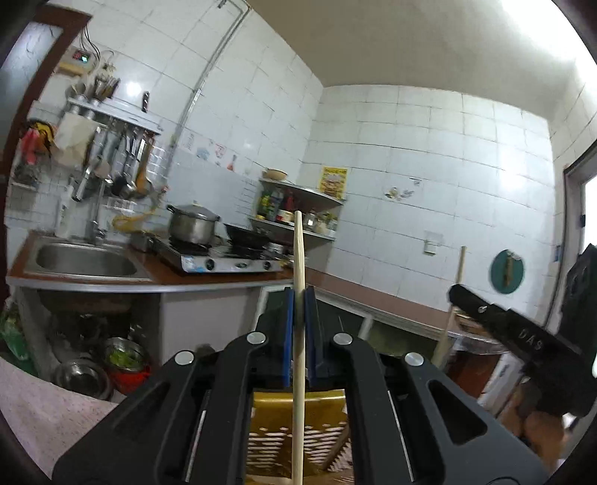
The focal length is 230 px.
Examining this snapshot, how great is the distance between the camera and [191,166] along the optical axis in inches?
50.37

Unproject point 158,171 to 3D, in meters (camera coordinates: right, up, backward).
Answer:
(-0.783, 0.373, -1.086)

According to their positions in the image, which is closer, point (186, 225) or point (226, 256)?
point (186, 225)

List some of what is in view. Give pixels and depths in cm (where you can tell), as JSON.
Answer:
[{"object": "gas stove", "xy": [223, 261], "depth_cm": 104.0}, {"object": "yellow slotted utensil basket", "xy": [320, 414], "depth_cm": 19.4}, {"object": "wooden chopstick", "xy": [298, 261], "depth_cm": 13.6}, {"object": "dark wok", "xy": [247, 234], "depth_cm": 133.8}, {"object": "lidded pot", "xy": [192, 223], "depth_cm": 98.8}, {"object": "steel sink", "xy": [84, 261]}]

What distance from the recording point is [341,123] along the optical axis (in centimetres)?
208.1

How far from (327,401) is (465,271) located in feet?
5.69

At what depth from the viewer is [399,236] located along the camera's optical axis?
171.3 cm

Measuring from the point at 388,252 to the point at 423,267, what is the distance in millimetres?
318

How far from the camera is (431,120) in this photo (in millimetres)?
1615

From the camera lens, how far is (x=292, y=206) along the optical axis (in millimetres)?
1847

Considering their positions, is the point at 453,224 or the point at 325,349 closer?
the point at 325,349

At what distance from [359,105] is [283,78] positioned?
31.78 inches

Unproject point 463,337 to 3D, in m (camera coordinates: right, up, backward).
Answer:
(0.945, -0.570, -0.970)

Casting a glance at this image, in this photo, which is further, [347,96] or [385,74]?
[347,96]

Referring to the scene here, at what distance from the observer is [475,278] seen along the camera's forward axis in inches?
53.29

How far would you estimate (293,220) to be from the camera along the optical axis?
183.7cm

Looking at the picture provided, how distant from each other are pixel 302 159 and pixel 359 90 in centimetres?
100.2

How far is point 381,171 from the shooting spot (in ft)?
6.03
